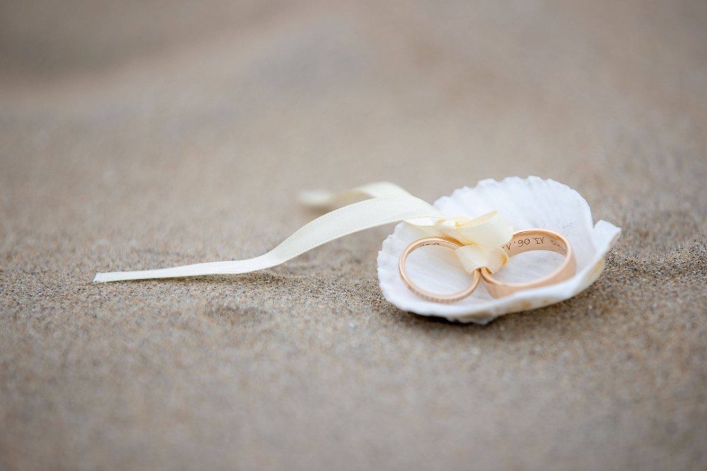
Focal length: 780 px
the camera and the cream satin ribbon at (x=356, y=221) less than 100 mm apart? Nope.
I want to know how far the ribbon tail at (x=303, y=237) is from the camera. Approximately 202 mm.
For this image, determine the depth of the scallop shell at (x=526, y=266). Approximately 190 mm.
